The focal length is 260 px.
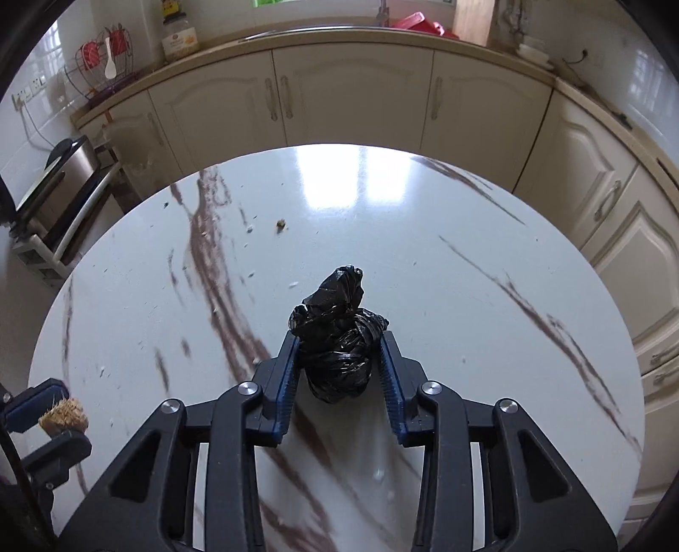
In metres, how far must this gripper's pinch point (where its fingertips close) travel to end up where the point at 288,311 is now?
0.033

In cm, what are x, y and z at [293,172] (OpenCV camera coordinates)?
(-3.7, -8.5, 20.9)

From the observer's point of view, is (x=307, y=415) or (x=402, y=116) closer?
(x=307, y=415)

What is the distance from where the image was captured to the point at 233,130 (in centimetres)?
67.4

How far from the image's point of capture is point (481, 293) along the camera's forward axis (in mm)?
139

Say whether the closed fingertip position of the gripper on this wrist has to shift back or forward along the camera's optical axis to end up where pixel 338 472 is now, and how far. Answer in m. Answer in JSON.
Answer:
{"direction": "back", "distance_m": 0.036}

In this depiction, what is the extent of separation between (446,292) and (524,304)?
5.5cm

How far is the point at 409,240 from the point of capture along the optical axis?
16.2cm

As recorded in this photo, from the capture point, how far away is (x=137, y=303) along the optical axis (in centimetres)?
14.6

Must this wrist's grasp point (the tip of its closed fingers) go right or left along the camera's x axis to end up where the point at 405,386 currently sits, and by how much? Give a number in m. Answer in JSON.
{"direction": "right", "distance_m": 0.021}

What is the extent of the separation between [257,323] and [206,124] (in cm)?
78.7

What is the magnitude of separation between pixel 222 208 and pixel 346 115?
2.031ft

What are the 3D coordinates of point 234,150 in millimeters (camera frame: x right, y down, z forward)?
(-329, -394, 729)

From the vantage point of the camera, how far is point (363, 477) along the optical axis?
91 mm

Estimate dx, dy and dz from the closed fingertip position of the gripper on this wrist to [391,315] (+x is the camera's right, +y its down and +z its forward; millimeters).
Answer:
(28, -14, 7)

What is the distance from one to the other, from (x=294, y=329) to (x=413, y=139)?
78.1 centimetres

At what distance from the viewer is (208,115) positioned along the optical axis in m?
0.615

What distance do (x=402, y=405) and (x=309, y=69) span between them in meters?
0.740

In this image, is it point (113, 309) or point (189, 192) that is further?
point (189, 192)

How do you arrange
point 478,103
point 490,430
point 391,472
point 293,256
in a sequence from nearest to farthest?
point 490,430 < point 391,472 < point 293,256 < point 478,103

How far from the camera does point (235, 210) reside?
0.188 meters

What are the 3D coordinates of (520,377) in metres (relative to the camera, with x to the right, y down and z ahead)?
(0.101, 0.057, 0.109)

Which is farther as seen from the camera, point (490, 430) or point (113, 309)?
point (113, 309)

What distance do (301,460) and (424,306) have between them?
0.334 ft

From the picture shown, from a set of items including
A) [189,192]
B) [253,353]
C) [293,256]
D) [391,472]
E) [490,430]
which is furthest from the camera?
[189,192]

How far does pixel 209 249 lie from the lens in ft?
0.549

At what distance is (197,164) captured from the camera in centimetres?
75.6
